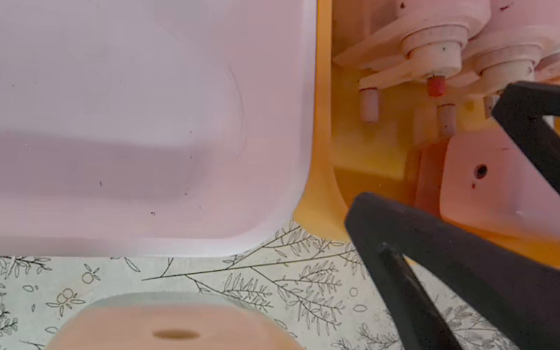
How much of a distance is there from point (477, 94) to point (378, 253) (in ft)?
0.755

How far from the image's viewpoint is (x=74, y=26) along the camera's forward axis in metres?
0.251

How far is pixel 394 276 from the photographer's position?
6.71 inches

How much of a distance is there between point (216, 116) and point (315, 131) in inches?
2.78

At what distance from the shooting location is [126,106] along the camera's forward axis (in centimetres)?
26.2

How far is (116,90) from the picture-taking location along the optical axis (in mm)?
260

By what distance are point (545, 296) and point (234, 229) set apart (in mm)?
118

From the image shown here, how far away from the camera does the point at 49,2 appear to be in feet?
0.806

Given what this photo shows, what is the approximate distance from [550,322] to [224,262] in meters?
0.182

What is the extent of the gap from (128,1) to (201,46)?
0.162ft

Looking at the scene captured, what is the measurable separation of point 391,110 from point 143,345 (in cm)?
30.8

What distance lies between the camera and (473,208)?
0.321 m

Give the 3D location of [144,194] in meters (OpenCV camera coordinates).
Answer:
(-0.077, 0.011, 0.261)

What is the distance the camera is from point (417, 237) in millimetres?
160

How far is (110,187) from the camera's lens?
0.826 ft

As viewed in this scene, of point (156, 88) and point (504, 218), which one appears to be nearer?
point (156, 88)

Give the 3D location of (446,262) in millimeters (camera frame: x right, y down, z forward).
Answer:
(46, 24, 152)

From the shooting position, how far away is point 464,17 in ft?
0.943

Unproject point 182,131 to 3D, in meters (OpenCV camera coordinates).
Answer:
(-0.059, -0.023, 0.279)

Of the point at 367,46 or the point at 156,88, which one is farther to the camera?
the point at 367,46
